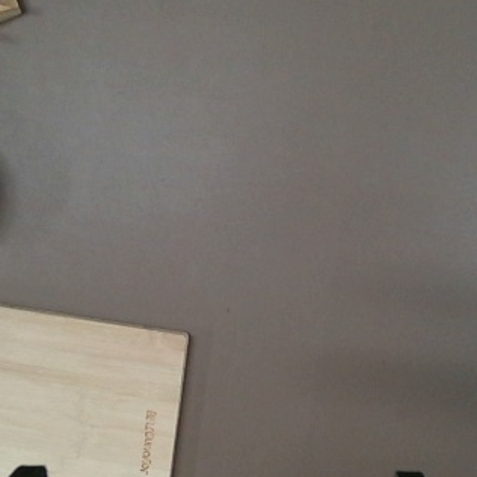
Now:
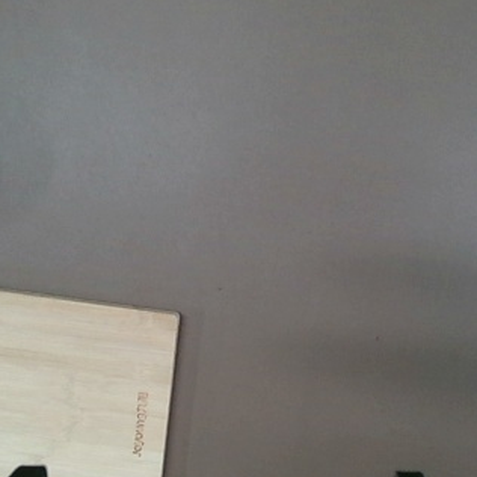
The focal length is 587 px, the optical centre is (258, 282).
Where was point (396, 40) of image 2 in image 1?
[403, 70]
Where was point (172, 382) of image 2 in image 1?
[180, 401]
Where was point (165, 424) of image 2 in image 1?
[172, 443]
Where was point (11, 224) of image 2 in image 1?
[28, 244]
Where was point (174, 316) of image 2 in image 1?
[183, 336]
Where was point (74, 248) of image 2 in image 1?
[88, 268]
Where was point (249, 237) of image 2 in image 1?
[258, 260]
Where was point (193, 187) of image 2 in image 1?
[204, 211]
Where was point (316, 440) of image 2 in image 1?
[321, 462]
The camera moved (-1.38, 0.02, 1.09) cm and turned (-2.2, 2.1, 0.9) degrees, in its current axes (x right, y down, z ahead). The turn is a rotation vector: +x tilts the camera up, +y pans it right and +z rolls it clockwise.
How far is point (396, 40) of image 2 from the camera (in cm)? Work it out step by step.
Same point in image 1: (403, 70)
Lens distortion: small
Without the rotation = (403, 70) rotated by (2.2, -2.1, -0.9) degrees = (379, 44)
Disparity in x = 379 - 396 = -17 px
Pixels from centre = 379 - 258 = 121 px
Depth = (focal length * move right - pixels from centre * move ahead) / disparity = (587 * (-1.38) - 121 * 1.09) / (-17) = (-810.06 - 131.89) / (-17) = -941.95 / (-17) = 55.4 cm
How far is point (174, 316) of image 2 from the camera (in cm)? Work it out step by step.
Same point in image 1: (183, 336)
Lens distortion: small
Without the rotation = (183, 336) rotated by (2.2, -2.1, -0.9) degrees = (162, 315)
Disparity in x = 162 - 174 = -12 px
Pixels from centre = 162 - 258 = -96 px
Depth = (focal length * move right - pixels from centre * move ahead) / disparity = (587 * (-1.38) - (-96) * 1.09) / (-12) = (-810.06 - (-104.64)) / (-12) = -705.42 / (-12) = 58.8 cm
